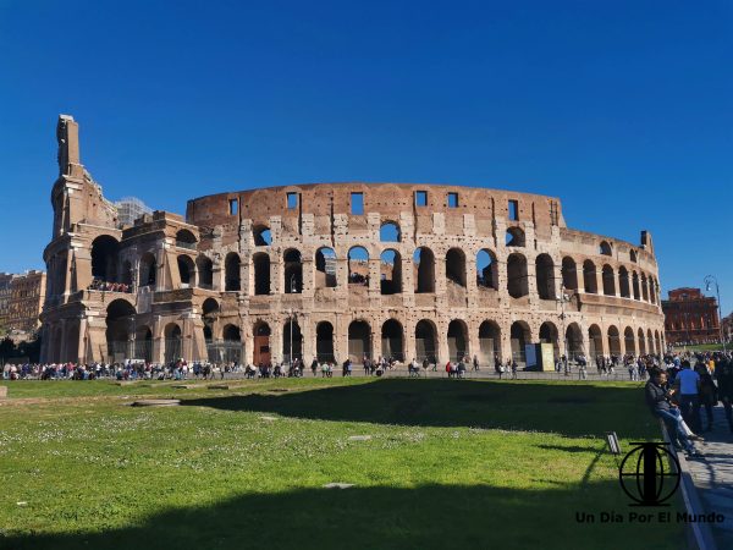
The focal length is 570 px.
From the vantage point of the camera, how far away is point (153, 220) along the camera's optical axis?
4334 centimetres

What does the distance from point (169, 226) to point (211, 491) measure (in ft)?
125

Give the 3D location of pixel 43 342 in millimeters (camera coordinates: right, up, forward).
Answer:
(-26158, -5489, 46438)

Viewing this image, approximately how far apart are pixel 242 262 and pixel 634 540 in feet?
130

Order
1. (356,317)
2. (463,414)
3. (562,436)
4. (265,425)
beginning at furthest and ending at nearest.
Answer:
(356,317)
(463,414)
(265,425)
(562,436)

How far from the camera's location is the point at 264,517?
5.75 meters

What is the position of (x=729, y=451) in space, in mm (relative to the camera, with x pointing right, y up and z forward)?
(6153, -2988, 9711)

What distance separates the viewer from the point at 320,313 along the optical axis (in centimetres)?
4100

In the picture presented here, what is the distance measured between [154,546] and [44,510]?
1.92 m

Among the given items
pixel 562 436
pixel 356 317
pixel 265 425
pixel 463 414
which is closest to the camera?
pixel 562 436

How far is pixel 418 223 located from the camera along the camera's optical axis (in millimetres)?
42812

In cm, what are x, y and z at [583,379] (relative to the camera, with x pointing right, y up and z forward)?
(1049, -505, 2775)

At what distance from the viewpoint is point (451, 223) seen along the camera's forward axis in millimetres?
43219

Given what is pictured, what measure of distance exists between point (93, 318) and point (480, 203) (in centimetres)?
2936

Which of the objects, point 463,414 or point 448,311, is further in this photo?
point 448,311

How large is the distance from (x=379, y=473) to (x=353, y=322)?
35.5 m

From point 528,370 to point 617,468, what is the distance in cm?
2645

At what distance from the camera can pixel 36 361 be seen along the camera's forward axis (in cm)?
5281

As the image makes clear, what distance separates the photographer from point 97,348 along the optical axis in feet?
129

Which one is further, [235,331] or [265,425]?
[235,331]

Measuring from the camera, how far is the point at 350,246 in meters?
42.1

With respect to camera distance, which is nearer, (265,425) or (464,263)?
(265,425)

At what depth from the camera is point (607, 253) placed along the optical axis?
4941cm
